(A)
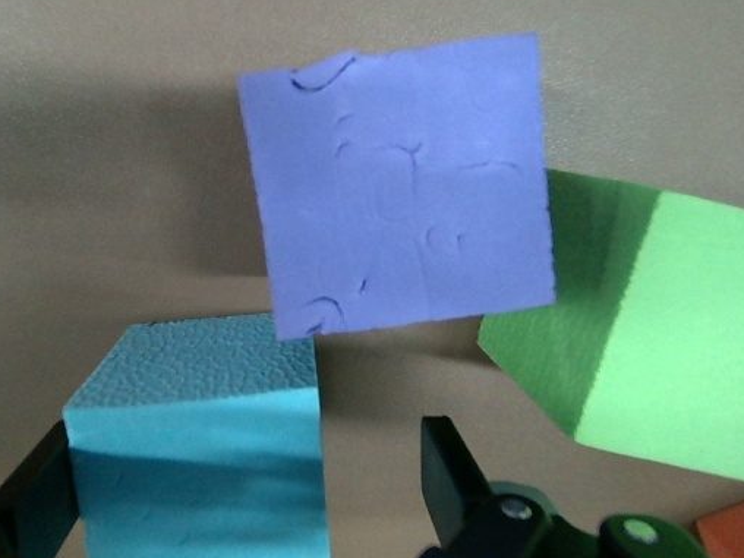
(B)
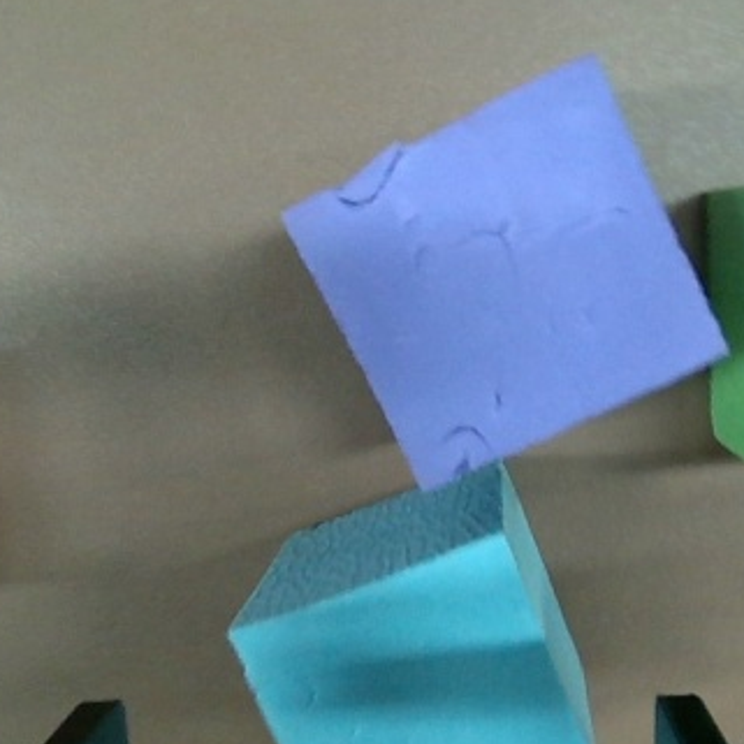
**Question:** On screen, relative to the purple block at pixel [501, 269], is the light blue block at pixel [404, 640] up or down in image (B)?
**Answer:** down

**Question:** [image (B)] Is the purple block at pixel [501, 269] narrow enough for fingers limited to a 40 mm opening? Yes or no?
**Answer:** No

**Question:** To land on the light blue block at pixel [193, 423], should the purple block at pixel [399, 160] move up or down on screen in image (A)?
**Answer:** down

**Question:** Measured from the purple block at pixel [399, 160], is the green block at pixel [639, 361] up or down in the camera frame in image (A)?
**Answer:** down

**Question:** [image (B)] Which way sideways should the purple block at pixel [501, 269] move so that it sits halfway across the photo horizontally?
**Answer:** left

